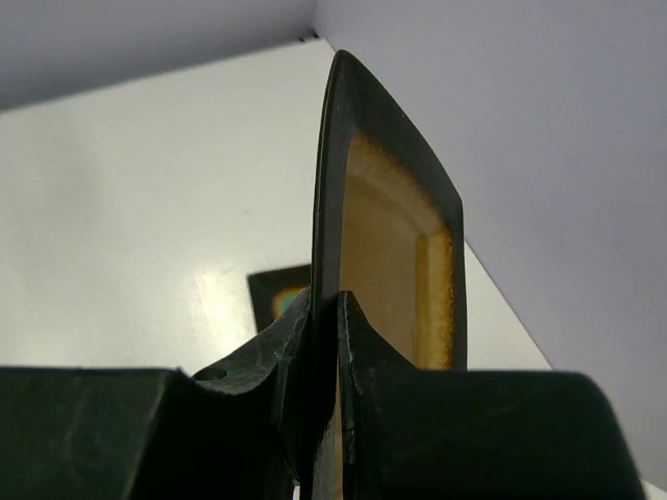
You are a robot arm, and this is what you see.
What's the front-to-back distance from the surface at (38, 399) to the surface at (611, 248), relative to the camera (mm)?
By about 345 millimeters.
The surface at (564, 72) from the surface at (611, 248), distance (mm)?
My estimate is 166 millimeters.
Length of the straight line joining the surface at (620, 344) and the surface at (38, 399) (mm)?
That's roughly 489 millimeters.
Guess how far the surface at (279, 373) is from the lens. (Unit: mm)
It's about 75 millimeters away.
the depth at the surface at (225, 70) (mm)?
I'd say 686 millimeters.
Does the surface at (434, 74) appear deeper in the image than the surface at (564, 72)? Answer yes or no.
yes
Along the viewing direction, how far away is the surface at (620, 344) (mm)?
Close to 406 millimeters.
